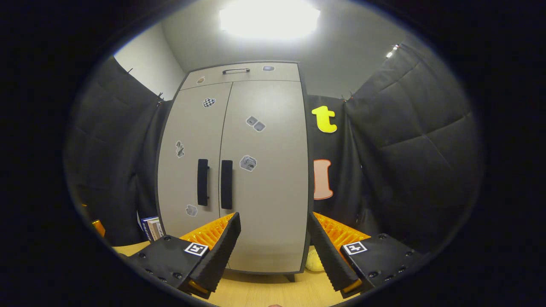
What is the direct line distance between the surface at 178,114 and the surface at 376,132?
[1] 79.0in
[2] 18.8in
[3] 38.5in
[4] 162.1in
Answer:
3
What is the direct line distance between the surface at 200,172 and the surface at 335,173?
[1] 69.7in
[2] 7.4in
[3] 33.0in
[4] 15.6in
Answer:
3
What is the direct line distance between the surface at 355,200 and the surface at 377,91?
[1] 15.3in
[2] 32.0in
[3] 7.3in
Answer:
2
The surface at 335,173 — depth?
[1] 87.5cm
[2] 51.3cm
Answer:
1
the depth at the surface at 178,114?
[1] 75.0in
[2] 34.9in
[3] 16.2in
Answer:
3
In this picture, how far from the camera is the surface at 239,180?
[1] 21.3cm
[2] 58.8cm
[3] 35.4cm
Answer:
3
